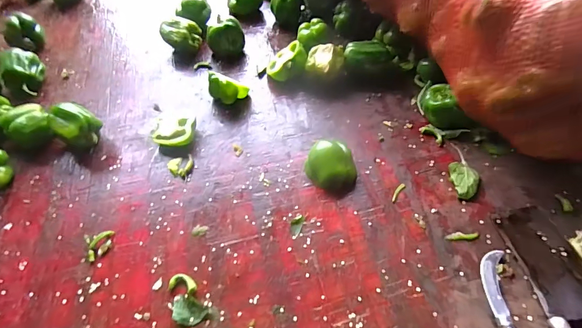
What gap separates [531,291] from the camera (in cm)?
47.2

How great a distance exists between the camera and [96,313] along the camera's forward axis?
18.28 inches

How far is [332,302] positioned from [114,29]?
0.767 m

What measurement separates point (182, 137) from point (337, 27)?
42.2 cm

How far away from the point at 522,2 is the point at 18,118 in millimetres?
750

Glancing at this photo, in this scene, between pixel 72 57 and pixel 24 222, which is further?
pixel 72 57

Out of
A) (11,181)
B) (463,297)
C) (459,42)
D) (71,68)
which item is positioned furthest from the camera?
(71,68)

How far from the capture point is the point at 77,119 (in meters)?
0.574

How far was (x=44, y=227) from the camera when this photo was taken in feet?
1.758

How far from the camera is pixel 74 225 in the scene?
54.2 centimetres

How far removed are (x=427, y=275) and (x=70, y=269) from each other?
0.493m

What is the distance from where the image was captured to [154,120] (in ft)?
2.117

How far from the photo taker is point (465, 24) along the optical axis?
19.72 inches

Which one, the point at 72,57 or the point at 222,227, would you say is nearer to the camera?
the point at 222,227

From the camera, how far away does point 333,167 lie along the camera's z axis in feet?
1.813

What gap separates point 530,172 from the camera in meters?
0.608

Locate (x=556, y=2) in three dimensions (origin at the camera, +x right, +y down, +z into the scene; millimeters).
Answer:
(296, -181, 418)

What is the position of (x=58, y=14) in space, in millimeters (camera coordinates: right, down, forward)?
(-580, -373, 871)

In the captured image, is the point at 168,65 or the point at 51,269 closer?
the point at 51,269

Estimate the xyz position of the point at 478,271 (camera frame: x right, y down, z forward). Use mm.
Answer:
(245, 141, 489)

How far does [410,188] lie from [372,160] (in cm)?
7.3

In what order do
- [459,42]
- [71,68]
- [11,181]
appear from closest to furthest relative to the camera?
[459,42] → [11,181] → [71,68]

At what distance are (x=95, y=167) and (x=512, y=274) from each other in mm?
645
